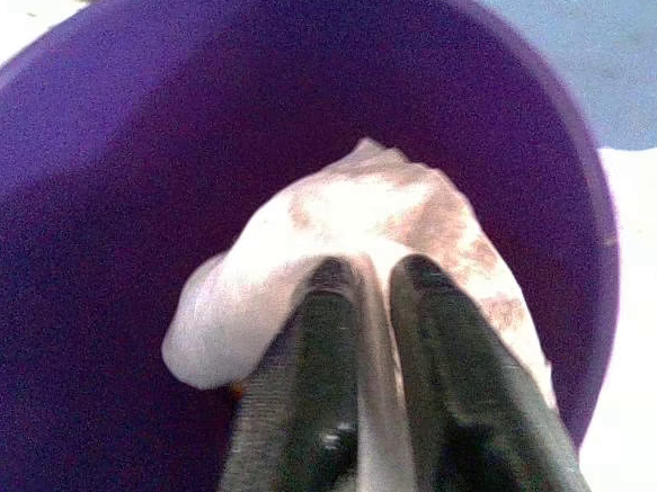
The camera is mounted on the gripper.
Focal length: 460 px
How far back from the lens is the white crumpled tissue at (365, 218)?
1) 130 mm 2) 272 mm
1
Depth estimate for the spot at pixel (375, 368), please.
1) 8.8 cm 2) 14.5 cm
1
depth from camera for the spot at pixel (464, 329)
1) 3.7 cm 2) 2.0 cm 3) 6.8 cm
3
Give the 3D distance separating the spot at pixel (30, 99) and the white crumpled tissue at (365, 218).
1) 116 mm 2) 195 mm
2
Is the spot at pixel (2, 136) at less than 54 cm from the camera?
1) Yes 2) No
1
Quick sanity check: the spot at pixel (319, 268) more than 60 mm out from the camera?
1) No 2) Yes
2
